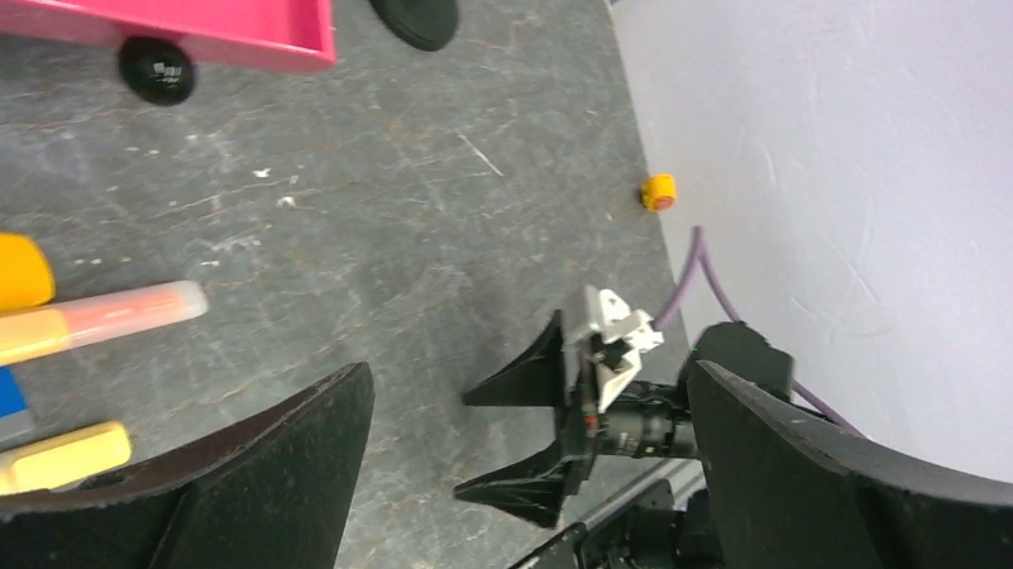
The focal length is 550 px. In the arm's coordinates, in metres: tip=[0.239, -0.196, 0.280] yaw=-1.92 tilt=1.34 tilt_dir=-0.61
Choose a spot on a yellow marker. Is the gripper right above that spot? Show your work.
Yellow marker: at (24, 285)
Where the gripper would land: (195, 441)
Offset right in the image ≈ -0.094 m
Offset up in the image ≈ 0.066 m
Image right, in the arm's axes = (cos(yaw), sin(yaw)) = (cos(-1.92), sin(-1.92)) = (-0.342, -0.940)
Image up, in the arm's axes = (-sin(yaw), cos(yaw)) = (0.940, -0.342)
Move = offset right × image right + offset up × image up = -0.094 × (-0.342, -0.940) + 0.066 × (0.940, -0.342) = (0.094, 0.066) m
Goal = tip + move = (0.239, -0.196) + (0.094, 0.066) = (0.333, -0.130) m
Length of the move = √(0.094² + 0.066²) = 0.115 m
Lined up (within 0.02 m)? 0.115 ≥ 0.02, so no
